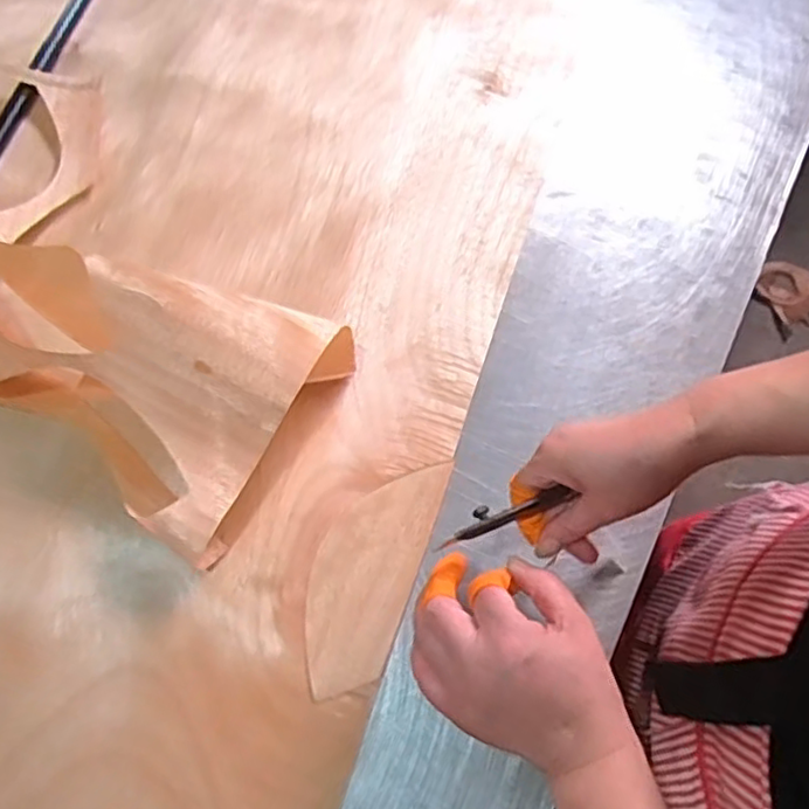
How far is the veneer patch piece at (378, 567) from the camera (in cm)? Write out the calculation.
Opposite edges: (398, 478), (317, 700)
Physical span: about 16.5 cm
Span in pixels = sqrt((398 - 317)^2 + (700 - 478)^2) = 236 px
Focal length: about 730 px
Distance = focal length * physical span / span in pixels = 730 * 16.5 / 236 = 51.0 cm
